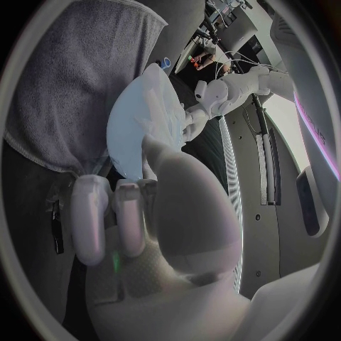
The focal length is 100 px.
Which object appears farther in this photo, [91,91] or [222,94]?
[222,94]

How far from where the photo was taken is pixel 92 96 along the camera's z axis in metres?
0.094

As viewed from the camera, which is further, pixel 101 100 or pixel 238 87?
pixel 238 87

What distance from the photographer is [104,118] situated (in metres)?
0.156

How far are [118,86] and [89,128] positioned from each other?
83 millimetres

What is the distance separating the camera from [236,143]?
5.631 ft

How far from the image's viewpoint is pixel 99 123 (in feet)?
0.479

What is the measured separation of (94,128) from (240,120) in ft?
8.766

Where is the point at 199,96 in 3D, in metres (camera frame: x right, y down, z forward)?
(0.104, -0.196, 0.269)

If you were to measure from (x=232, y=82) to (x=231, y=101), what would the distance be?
6.5cm

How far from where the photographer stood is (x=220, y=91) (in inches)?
9.64

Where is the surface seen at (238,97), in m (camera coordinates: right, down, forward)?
(0.248, -0.207, 0.243)

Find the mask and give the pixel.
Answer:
(138, 120)

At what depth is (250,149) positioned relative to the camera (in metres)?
1.398

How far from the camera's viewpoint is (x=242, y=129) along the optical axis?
5.486 feet

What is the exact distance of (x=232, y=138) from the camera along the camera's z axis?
1.870m

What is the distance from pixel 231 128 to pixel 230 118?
0.355 meters

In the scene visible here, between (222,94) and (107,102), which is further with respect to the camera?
(222,94)
